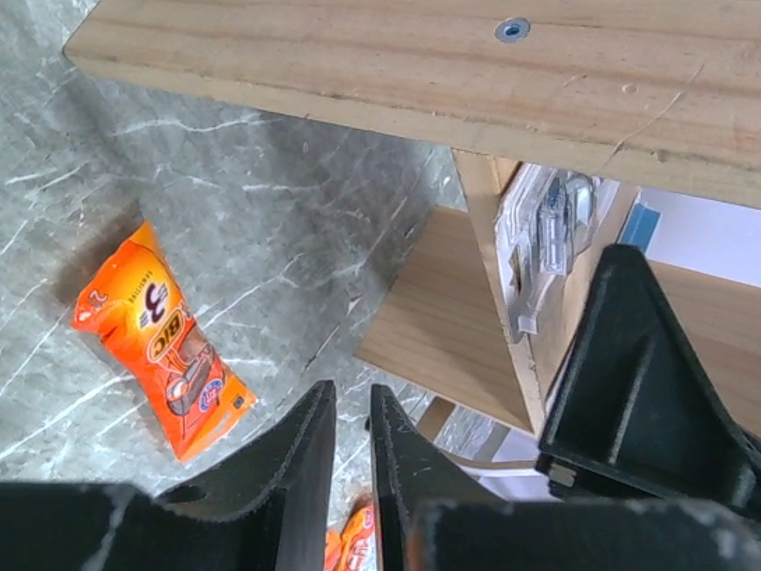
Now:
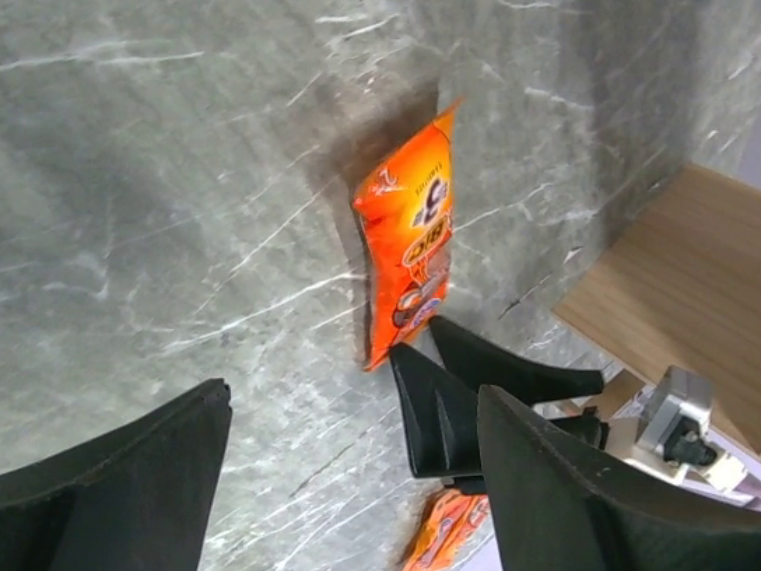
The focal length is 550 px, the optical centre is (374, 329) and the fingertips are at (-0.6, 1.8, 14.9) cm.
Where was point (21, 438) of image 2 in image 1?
out of view
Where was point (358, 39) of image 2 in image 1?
[56, 187]
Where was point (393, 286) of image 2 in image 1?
[153, 381]
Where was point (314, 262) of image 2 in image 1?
[79, 376]
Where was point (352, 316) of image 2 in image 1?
[138, 413]
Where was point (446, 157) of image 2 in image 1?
[156, 264]
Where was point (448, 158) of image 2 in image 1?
[159, 264]
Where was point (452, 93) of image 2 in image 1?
[169, 207]
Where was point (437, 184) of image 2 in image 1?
[152, 288]
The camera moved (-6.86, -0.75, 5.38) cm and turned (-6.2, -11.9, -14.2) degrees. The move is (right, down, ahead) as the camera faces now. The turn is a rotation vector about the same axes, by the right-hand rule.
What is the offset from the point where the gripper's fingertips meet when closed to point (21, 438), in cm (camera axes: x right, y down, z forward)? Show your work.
In image 1: out of view, so can't triangulate
Depth by eye: about 24.0 cm
Right of the camera: about -15.6 cm
Down from the camera: about 4.8 cm
Offset = (right, down, depth) - fingertips = (-15.6, 4.8, 24.0) - (-0.6, 1.8, 14.9) = (-15.0, 3.0, 9.1) cm
Would closing now pinch that exact spot? no
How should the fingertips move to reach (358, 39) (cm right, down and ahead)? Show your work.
In image 1: (56, 187)
Lens distortion: small
With the camera's turn undone = (56, 187) rotated by (6.2, 11.9, 14.2) degrees = (232, 79)
Parallax in x = 232 - 358 = -126 px
Pixels from centre = 232 - 374 = -142 px
Depth = (focal length * move right - pixels from centre * move ahead) / parallax = (550 * (-6.86) - (-142) * 5.38) / (-126) = (-3773 - (-763.96)) / (-126) = -3009.04 / (-126) = 23.9 cm
Right of the camera = (x - centre x) * depth / focal length = (358 - 374) * 23.9 / 550 = -0.7 cm
Down from the camera = (y - centre y) * depth / focal length = (39 - 329) * 23.9 / 550 = -12.6 cm
Offset = (right, down, depth) - fingertips = (-0.7, -12.6, 23.9) - (-0.6, 1.8, 14.9) = (-0.1, -14.4, 9.0) cm
Would closing now pinch that exact spot? no
